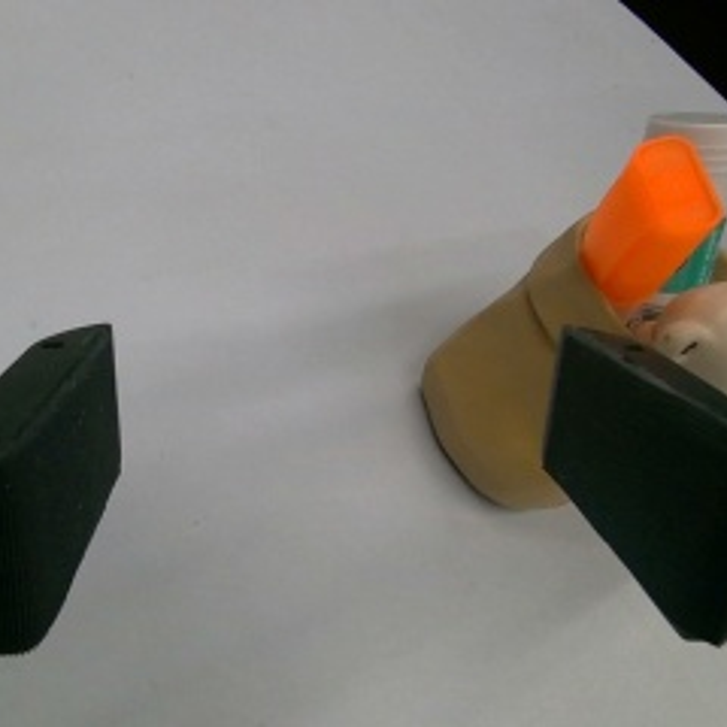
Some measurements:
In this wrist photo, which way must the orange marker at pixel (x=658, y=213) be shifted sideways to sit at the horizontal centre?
left
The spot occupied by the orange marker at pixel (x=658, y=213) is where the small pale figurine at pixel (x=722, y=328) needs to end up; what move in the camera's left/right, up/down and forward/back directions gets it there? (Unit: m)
left 0.017 meters, up 0.025 meters, back 0.004 meters
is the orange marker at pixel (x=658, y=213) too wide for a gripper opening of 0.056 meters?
no
